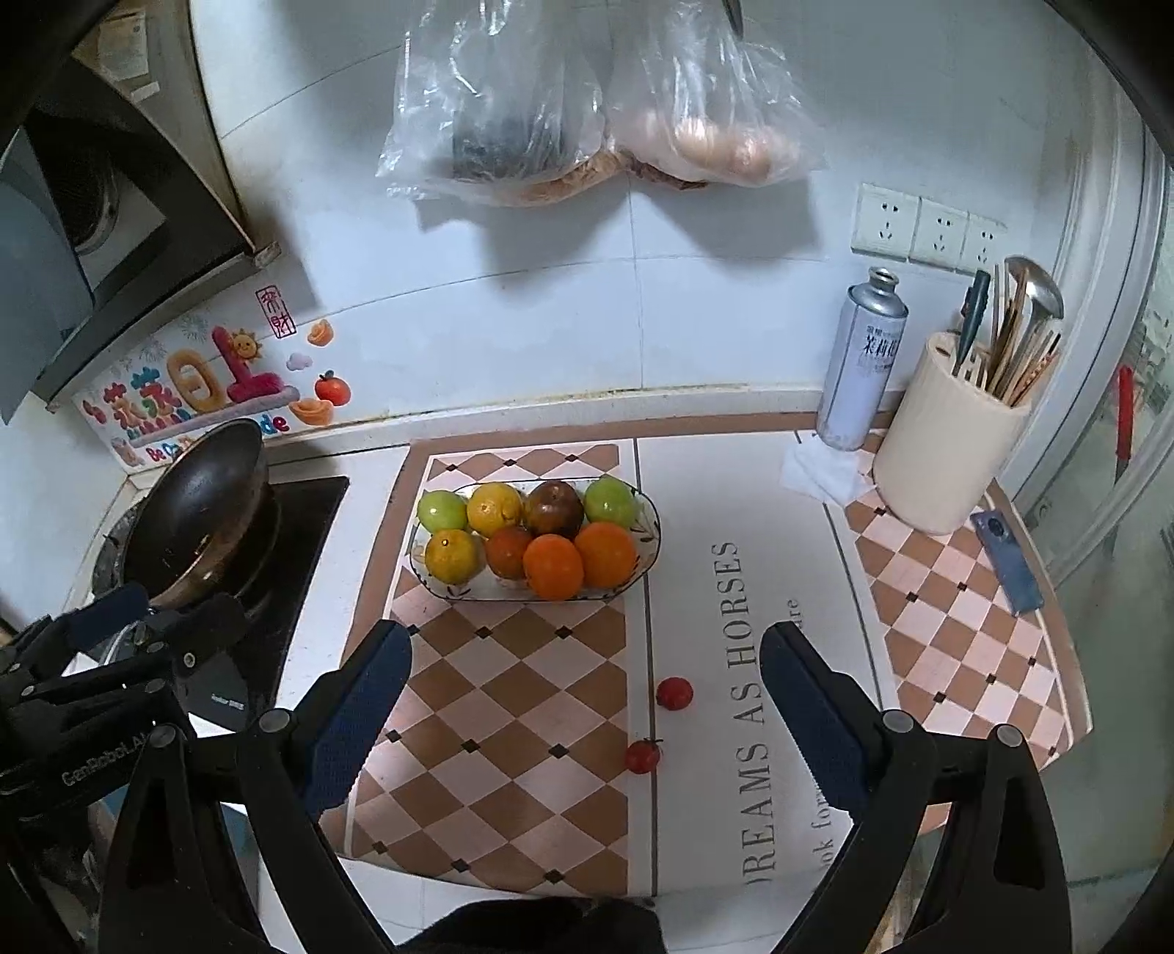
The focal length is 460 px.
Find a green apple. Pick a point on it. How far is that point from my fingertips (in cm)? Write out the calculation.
Where the fingertips would meet: at (587, 623), depth ≈ 12.9 cm
Green apple: at (609, 501), depth ≈ 46.8 cm
Forward = object depth − fingertip depth = 46.8 − 12.9 = 33.9 cm
Right of the fingertips ≈ 2.5 cm
Down from the fingertips ≈ -3.3 cm
Total distance = √(forward² + right² + down²) = √(33.9² + 2.5² + (-3.3)²) = 34.2 cm
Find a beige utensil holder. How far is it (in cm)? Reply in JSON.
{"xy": [952, 435], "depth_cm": 35.5}
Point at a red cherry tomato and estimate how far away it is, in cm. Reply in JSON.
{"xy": [674, 693], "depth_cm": 36.7}
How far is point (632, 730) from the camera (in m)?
0.370
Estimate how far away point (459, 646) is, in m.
0.442
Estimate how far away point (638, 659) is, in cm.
41.4
